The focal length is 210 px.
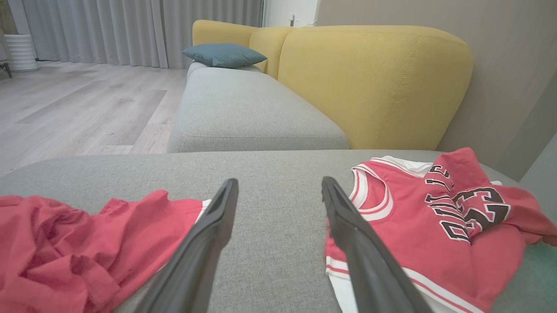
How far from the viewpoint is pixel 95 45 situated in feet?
9.016

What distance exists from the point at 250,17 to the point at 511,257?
3821 millimetres

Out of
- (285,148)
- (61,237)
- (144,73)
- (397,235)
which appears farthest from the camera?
(144,73)

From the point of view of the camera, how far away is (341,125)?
806mm

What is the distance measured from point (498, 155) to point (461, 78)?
0.848 ft

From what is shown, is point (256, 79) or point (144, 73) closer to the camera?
point (256, 79)

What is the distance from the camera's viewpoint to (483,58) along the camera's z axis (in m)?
0.630

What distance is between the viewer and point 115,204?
24.0cm

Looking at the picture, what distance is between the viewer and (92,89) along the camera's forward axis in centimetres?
182.0

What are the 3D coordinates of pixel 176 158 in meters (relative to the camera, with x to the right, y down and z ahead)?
(-0.184, -0.015, 0.380)

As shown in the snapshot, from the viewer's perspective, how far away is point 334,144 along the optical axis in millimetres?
680

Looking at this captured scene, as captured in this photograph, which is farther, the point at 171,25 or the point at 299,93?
the point at 171,25

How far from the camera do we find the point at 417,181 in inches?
14.61

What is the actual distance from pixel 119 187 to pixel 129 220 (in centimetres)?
11.9

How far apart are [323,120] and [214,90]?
0.446m

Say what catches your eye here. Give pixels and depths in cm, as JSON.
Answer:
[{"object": "yellow backrest", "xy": [374, 82], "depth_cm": 64.7}, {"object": "jersey", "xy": [414, 226], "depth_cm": 24.4}, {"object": "blue cushion", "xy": [224, 54], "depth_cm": 148.0}]

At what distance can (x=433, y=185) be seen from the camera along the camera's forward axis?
0.953 ft

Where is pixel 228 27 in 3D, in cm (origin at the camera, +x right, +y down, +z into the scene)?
(-57.9, -159.3, 239.7)
